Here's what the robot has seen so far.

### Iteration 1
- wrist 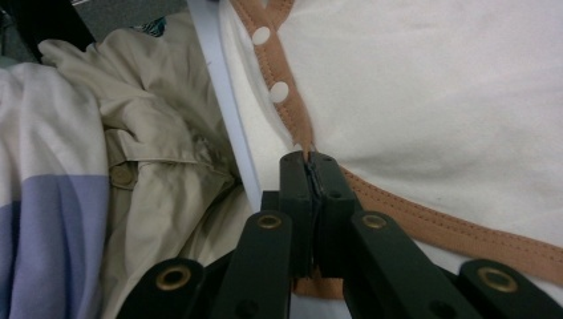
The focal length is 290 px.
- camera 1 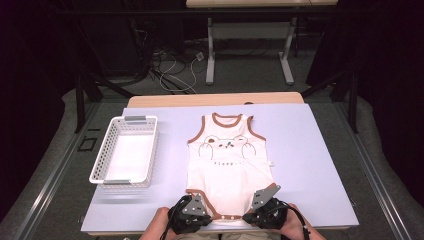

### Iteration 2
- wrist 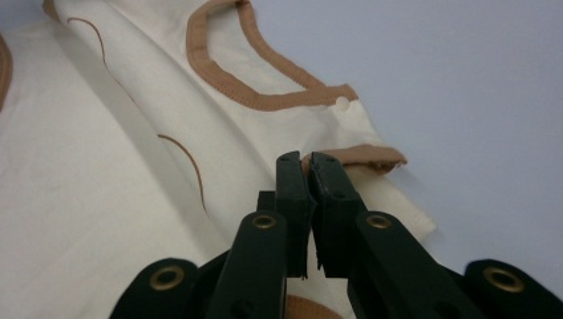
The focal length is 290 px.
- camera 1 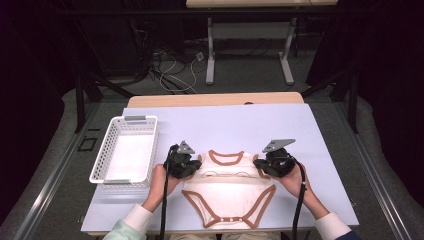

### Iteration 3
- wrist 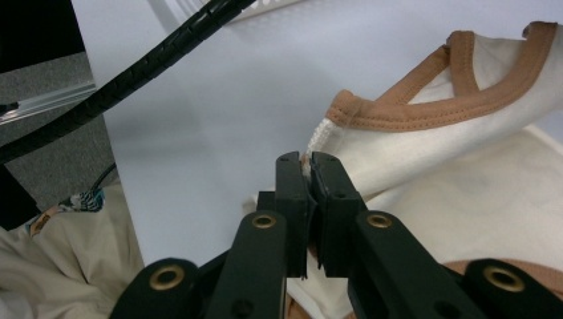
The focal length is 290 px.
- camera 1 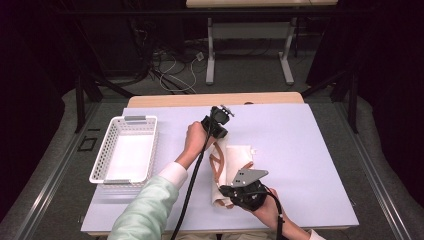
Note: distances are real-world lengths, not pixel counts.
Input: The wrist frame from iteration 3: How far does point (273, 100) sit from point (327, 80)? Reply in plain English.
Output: Around 54mm, point to point.
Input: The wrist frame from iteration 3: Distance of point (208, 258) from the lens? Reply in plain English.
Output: Point (208, 258) sits about 170mm away.
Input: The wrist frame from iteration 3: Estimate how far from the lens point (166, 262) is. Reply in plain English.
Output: Estimated at 62mm.
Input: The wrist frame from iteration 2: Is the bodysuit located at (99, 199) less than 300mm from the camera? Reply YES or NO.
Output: YES.
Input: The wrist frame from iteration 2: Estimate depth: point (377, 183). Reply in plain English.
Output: 148mm from the camera.
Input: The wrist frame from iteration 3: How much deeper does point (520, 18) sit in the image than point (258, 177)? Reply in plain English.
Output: Something like 105mm.
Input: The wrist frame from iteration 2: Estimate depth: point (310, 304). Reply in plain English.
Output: Its depth is about 99mm.
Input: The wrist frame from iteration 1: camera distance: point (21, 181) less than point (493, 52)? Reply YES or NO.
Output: NO.
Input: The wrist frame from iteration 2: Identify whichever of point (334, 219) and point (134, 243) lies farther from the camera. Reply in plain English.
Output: It's point (134, 243).
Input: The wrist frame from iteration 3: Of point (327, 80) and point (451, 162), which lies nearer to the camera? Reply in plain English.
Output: It's point (451, 162).
